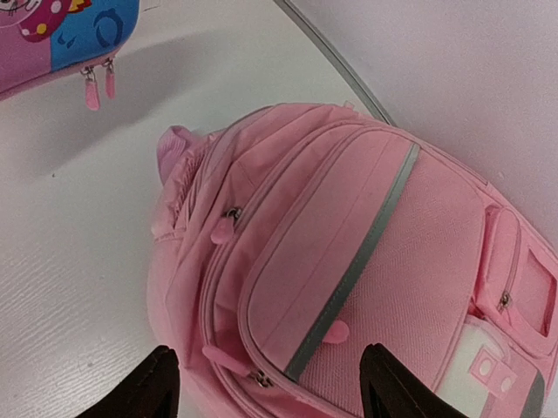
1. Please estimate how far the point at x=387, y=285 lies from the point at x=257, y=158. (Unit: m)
Around 0.129 m
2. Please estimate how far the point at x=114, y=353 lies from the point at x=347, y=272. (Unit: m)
Around 0.201 m
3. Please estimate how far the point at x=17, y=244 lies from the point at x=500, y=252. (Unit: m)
Around 0.438 m
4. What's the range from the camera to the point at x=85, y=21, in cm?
Around 13.4 cm
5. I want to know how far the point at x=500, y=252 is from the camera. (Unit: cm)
Around 21.4 cm
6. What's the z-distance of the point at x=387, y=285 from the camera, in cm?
Around 18.4 cm
